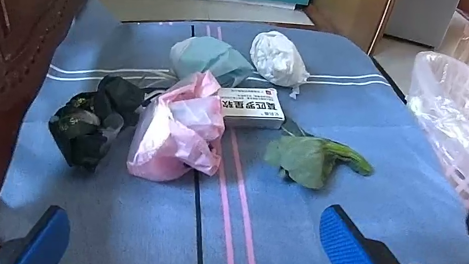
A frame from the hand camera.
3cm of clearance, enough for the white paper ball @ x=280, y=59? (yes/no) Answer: No
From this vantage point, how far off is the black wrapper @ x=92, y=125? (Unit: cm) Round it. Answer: 22cm
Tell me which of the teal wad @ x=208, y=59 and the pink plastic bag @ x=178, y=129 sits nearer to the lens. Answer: The pink plastic bag
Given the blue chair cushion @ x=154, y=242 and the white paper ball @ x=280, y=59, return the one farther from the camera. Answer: The white paper ball
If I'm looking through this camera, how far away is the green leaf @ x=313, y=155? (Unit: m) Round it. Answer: 0.22m
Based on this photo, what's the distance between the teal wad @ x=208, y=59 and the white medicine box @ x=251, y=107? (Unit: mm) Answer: 59mm
